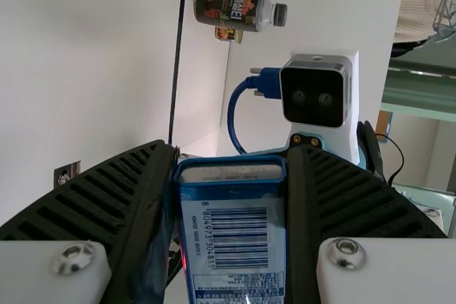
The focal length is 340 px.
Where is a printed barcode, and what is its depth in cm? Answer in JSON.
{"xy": [239, 229], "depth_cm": 11.2}
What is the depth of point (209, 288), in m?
0.12
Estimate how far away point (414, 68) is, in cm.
224.7
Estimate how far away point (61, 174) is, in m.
0.35
